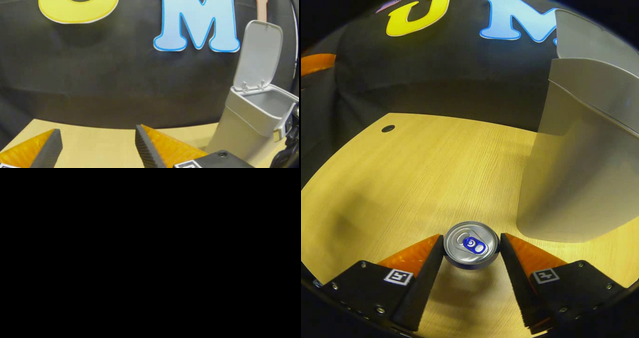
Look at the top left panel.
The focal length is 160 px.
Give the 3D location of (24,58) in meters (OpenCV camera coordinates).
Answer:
(-0.462, -0.097, 0.457)

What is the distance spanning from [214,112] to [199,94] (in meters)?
0.136

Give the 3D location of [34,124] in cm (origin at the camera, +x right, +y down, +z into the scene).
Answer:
(-45.7, 22.3, 53.2)

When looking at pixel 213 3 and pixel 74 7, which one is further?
pixel 213 3

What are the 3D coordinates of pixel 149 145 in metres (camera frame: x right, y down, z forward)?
(0.003, 0.054, 0.117)

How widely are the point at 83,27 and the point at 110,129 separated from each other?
0.468 m

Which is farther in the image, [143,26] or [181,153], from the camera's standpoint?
[143,26]

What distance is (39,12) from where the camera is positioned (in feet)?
1.342

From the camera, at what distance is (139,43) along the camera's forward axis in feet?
1.707

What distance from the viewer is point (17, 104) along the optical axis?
52.0 centimetres

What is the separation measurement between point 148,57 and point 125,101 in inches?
7.82

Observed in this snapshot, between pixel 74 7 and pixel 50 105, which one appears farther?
pixel 50 105

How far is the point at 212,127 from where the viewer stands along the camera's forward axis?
702 millimetres

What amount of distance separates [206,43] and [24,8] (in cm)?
69.9

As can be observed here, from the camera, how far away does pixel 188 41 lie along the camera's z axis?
54.9 cm

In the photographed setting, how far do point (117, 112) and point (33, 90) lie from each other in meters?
0.349

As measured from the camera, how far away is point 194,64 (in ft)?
1.885

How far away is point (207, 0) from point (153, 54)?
323mm

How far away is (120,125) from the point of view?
0.625 m

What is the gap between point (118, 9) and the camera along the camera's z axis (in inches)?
18.46

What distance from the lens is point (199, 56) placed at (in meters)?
0.563
